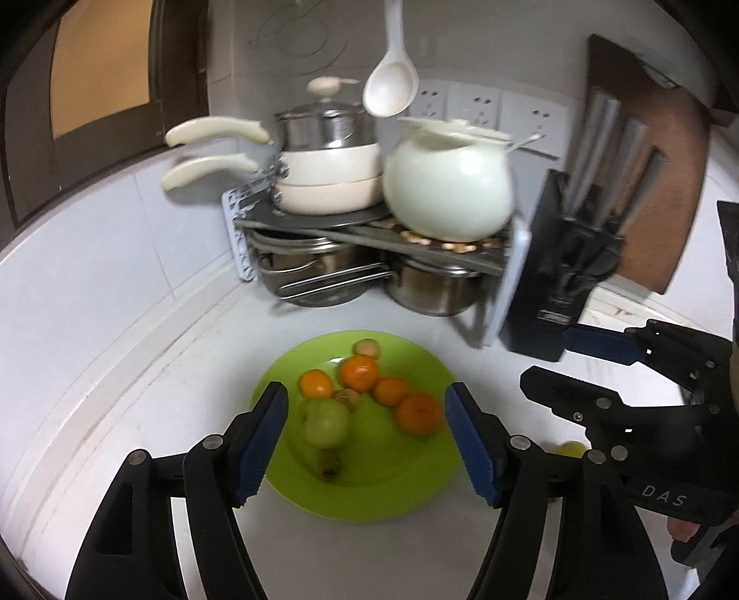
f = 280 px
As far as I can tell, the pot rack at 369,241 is 31.3 centimeters from the camera.
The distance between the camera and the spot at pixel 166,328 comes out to 33.5 centimeters.
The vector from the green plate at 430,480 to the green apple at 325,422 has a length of 10.6 centimeters.
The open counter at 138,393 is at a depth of 27.8 centimeters.
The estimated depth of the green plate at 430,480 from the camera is 21.3 centimeters.
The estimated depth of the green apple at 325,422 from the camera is 22.7 centimeters.
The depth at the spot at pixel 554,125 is 28.8 centimeters.
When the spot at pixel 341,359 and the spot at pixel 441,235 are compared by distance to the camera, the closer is the spot at pixel 441,235.
